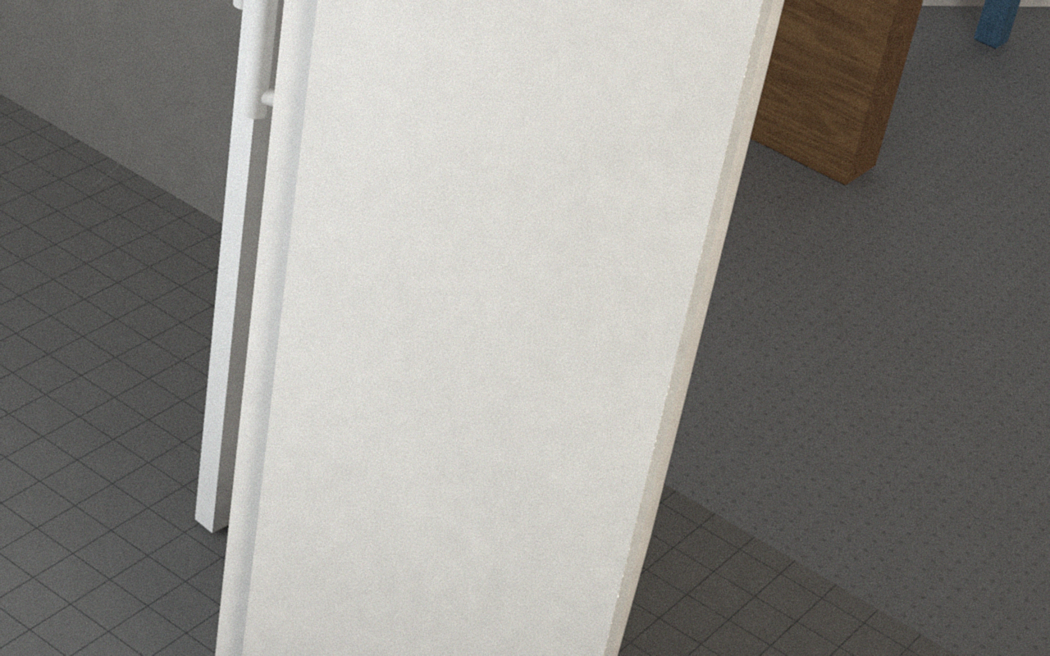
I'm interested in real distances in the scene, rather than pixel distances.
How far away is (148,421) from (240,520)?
268 millimetres

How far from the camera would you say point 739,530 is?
4.015 ft

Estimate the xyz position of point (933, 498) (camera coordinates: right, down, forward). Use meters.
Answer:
(0.495, 0.206, 2.656)

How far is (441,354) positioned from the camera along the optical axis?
2.910ft

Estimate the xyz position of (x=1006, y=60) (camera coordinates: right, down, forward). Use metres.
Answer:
(0.808, -0.450, 3.687)

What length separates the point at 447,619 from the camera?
96.3 centimetres

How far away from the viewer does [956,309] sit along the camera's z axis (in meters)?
3.017

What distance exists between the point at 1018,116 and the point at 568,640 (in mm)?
2727

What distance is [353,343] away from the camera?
89.4 cm

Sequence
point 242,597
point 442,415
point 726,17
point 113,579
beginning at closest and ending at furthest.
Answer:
point 726,17 → point 442,415 → point 242,597 → point 113,579

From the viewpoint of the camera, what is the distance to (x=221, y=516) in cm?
114.6

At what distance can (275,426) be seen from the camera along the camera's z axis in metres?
0.926

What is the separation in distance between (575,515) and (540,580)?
4.1 centimetres

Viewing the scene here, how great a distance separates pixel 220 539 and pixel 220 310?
0.141 metres

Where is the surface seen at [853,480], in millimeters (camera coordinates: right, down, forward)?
(398, 185, 2659)

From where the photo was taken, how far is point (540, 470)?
907 millimetres

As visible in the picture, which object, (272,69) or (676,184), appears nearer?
(676,184)

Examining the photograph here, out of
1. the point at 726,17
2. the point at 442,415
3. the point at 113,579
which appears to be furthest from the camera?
the point at 113,579

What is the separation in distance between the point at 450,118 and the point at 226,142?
2.038 m

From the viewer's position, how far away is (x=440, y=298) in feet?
2.863

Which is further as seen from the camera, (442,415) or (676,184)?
(442,415)

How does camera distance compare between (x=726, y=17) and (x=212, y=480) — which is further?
(x=212, y=480)

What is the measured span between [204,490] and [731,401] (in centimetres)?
167.0
